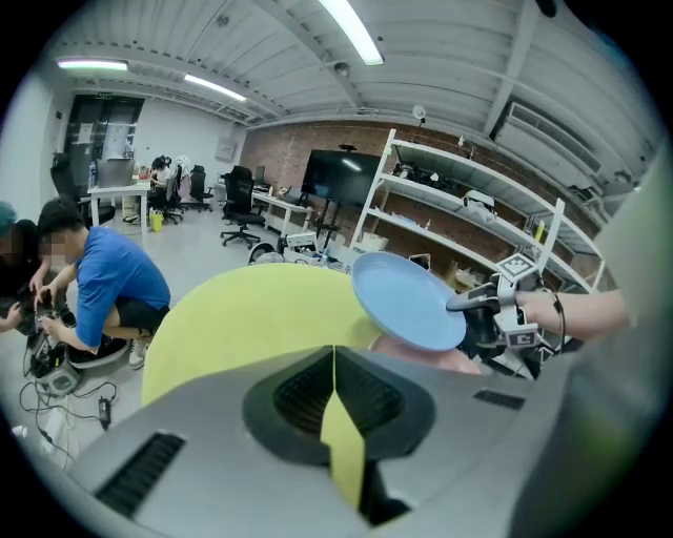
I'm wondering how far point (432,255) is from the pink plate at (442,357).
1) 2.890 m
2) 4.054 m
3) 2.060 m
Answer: 3) 2.060 m
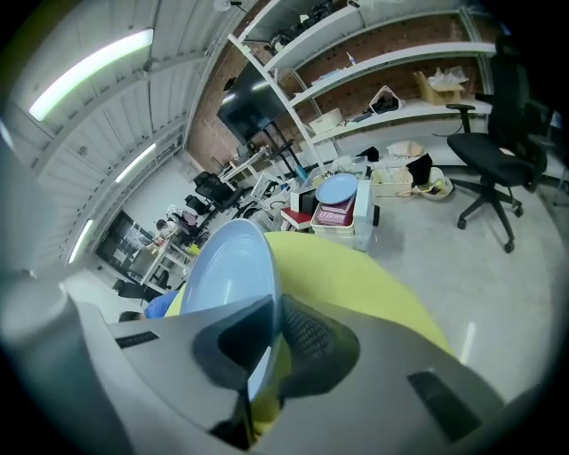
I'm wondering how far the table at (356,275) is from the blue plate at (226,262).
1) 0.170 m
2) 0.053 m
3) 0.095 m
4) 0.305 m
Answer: 1) 0.170 m
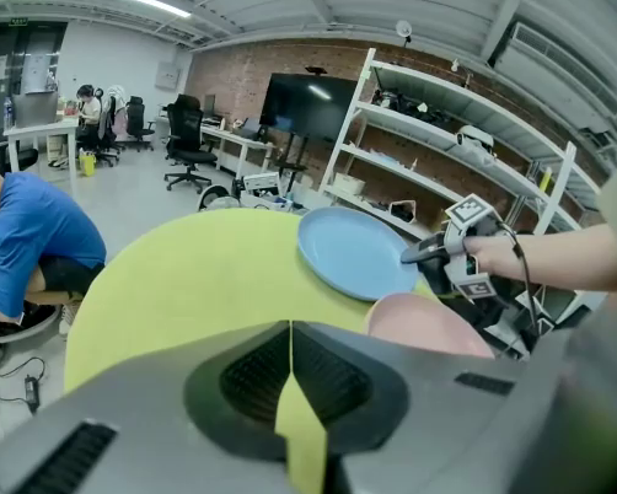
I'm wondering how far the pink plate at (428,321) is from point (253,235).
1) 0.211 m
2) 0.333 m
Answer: 2) 0.333 m
